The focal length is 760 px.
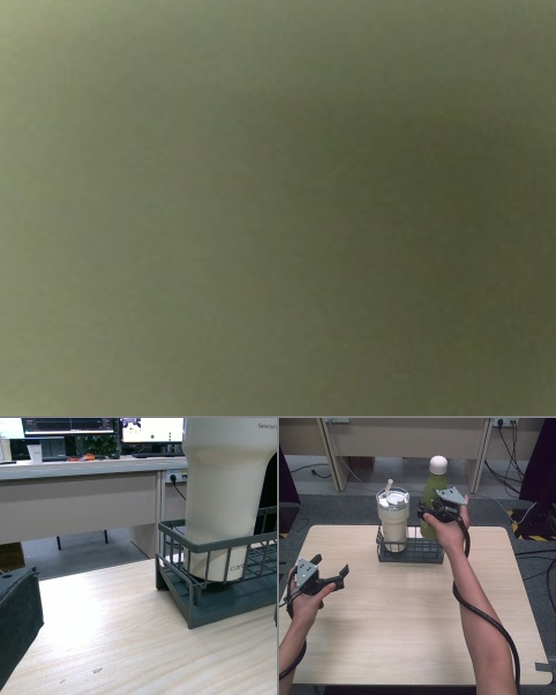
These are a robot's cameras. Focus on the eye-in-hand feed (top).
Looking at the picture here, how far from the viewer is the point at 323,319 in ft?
0.19

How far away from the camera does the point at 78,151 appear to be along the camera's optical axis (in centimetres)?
5.3

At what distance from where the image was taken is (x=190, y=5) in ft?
0.16

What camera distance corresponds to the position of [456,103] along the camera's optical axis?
50 mm

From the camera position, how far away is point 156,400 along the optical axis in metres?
0.06

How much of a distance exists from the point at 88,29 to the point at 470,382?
3.9 centimetres

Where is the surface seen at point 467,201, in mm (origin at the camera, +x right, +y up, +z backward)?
(13, 1, -54)

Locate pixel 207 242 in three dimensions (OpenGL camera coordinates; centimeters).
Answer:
(-0.5, -0.2, -5.5)

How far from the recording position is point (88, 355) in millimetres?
61

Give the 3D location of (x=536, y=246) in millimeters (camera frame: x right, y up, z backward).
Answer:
(18, -3, -57)

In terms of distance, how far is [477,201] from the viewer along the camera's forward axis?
0.05 meters

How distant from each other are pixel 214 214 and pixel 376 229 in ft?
0.04

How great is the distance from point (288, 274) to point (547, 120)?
0.02 m

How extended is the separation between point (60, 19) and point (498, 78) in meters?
0.03

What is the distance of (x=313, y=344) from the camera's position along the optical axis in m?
0.06

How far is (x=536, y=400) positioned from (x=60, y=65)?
4.5 cm

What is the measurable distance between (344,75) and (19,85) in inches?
0.92

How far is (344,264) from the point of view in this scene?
5.5 cm
